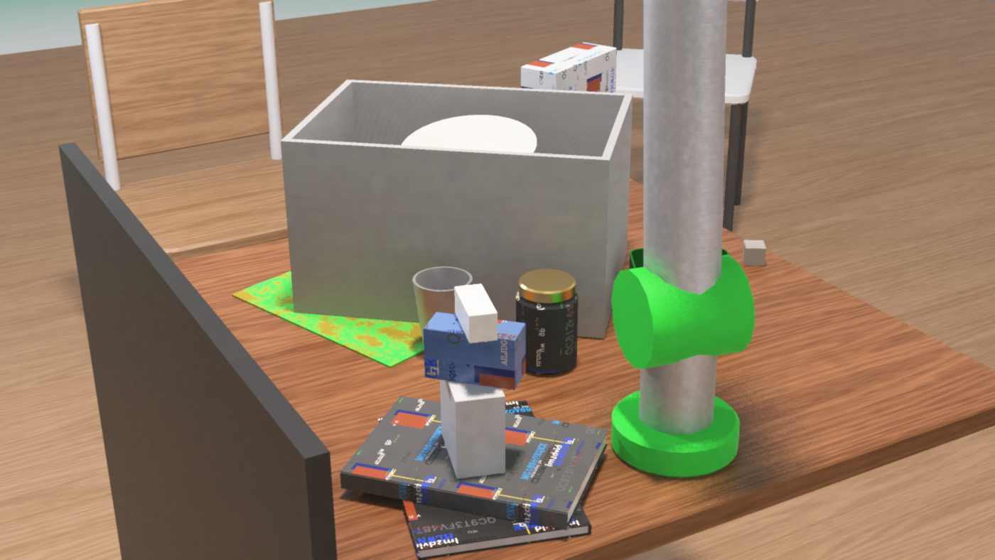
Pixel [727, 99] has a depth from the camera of 347 cm.
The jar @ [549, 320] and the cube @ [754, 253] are 42 cm apart.
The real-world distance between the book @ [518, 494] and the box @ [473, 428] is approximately 7 cm.
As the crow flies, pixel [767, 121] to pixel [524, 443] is 368 cm.
